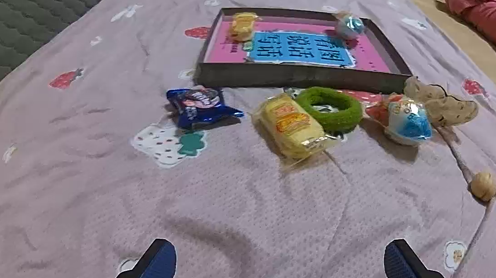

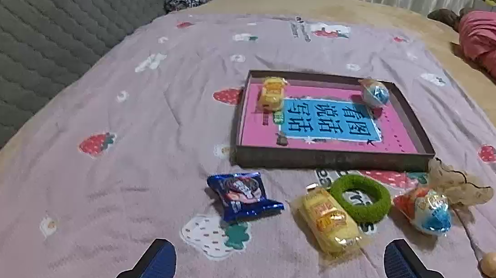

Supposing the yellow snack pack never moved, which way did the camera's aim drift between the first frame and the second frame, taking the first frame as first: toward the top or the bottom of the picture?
The top
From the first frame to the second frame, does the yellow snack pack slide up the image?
No
